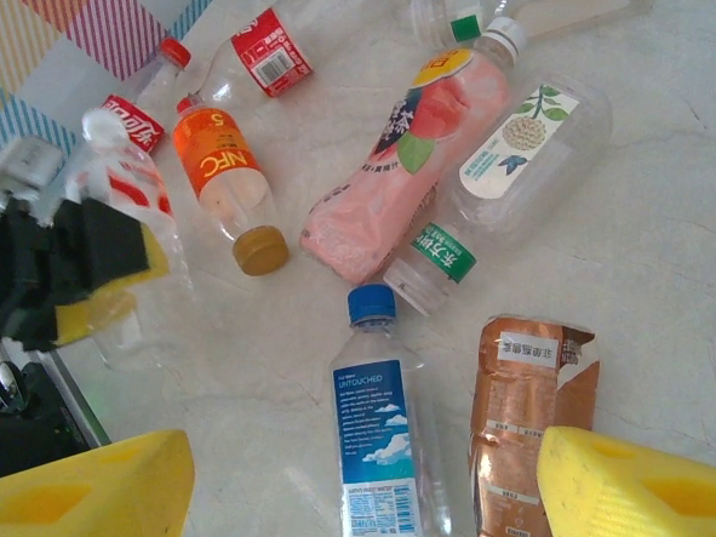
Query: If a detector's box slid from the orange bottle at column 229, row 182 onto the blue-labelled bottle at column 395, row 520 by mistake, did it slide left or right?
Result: Right
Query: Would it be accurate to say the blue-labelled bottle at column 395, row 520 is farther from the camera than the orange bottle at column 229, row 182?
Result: No
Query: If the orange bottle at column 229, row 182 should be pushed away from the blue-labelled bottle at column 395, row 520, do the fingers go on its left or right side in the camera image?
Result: Right
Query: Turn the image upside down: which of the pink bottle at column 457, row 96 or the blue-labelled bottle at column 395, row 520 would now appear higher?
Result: The blue-labelled bottle
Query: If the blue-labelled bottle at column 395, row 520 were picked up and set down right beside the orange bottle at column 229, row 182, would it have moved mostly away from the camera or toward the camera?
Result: Away from the camera
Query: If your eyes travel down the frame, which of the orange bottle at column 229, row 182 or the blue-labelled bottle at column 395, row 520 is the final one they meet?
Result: The blue-labelled bottle
